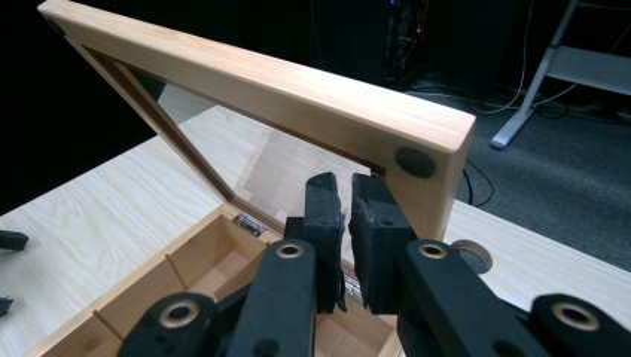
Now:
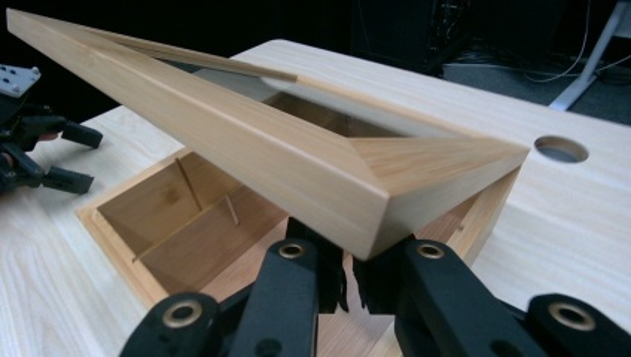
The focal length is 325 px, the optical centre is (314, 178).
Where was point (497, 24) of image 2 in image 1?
[448, 56]
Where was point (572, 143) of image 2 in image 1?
[481, 247]
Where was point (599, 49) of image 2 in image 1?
[533, 87]
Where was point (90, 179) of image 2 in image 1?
[8, 302]
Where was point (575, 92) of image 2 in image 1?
[515, 125]
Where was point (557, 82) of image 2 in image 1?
[501, 114]
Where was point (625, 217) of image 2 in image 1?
hidden
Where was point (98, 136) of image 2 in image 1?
[24, 239]
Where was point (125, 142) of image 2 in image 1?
[55, 240]
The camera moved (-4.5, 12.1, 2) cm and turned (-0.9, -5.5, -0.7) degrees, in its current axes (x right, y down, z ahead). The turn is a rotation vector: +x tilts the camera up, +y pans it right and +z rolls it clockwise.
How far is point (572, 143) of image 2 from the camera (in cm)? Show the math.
Match in image 1: (481, 247)
Lens distortion: small
Corrected for the turn = (481, 247) rotated by (0.9, 5.5, 0.7) degrees = (521, 248)
Shift in y = 248 - 143 = 105 px
Pixels from centre = 248 - 178 = 70 px
Depth = (focal length * move down - pixels from centre * move ahead) / shift = (325 * 12.1 - 70 * 2) / 105 = (3932.5 - 140) / 105 = 3792.5 / 105 = 36.1 cm
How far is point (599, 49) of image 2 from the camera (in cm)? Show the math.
Match in image 1: (533, 87)
Lens distortion: small
Corrected for the turn = (533, 87) rotated by (0.9, 5.5, 0.7) degrees = (584, 78)
Shift in y = 78 - 49 = 29 px
Pixels from centre = 78 - 178 = -100 px
Depth = (focal length * move down - pixels from centre * move ahead) / shift = (325 * 12.1 - (-100) * 2) / 29 = (3932.5 - (-200)) / 29 = 4132.5 / 29 = 142.5 cm
